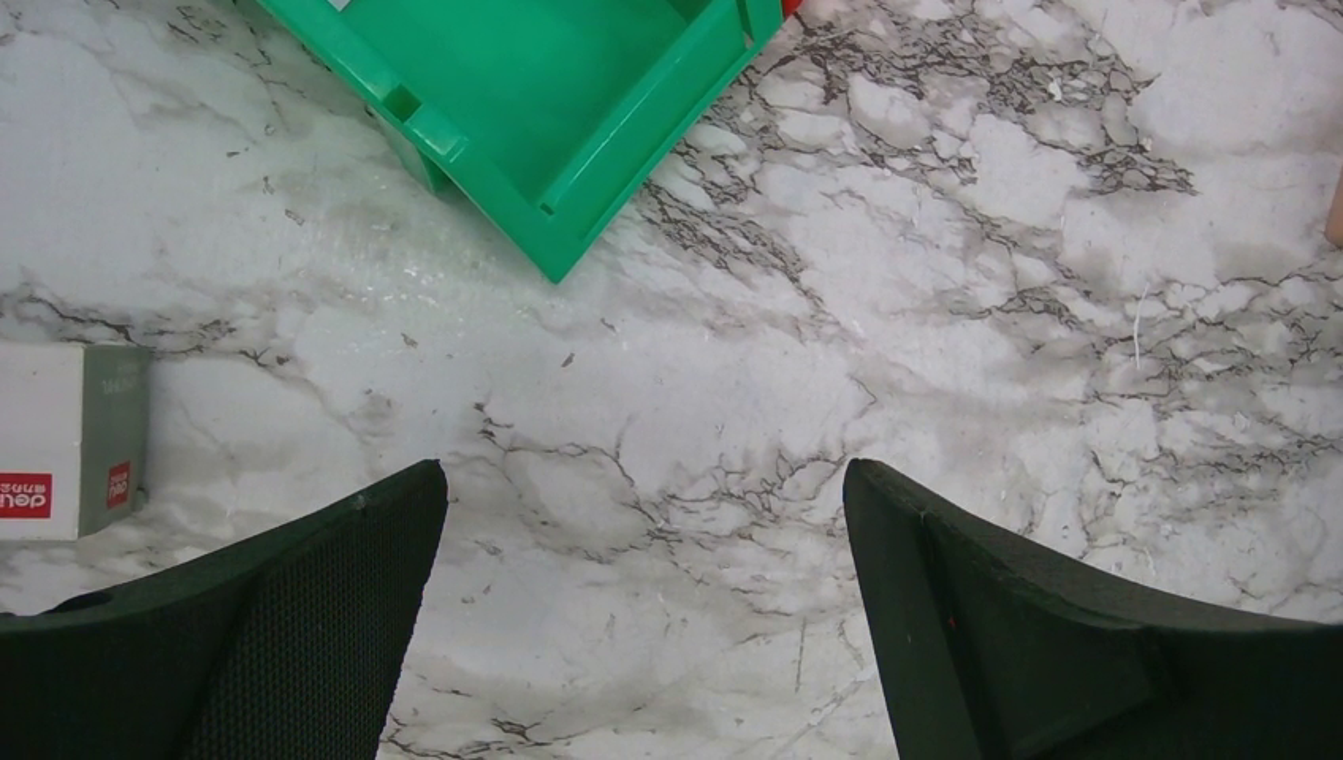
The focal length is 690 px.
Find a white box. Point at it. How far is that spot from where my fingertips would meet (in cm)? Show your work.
Where the fingertips would meet: at (644, 474), depth ~ 14.9 cm
White box: at (72, 387), depth ~ 18.5 cm
Forward = object depth - fingertip depth = 18.5 - 14.9 = 3.6 cm
Right of the fingertips ~ -15.8 cm
Down from the fingertips ~ -1.9 cm
Distance = sqrt(forward**2 + right**2 + down**2) = sqrt(3.6**2 + (-15.8)**2 + (-1.9)**2) = 16.3 cm
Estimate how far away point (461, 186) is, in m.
0.173
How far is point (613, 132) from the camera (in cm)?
20.6
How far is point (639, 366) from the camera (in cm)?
26.0
